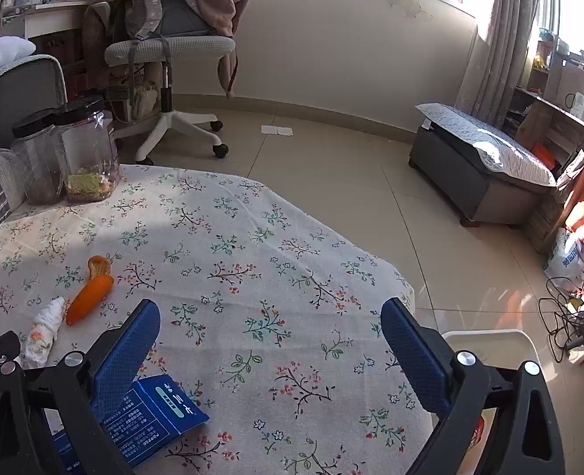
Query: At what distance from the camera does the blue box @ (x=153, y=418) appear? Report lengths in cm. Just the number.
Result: 14.3
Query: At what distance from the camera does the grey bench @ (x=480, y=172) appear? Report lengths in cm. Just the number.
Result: 85.4
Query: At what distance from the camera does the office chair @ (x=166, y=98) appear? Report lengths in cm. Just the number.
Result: 96.4
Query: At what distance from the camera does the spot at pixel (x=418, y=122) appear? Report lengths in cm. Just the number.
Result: 157.9
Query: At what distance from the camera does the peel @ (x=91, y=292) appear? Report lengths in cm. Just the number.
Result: 22.8
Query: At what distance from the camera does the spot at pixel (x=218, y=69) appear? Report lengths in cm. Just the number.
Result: 106.6
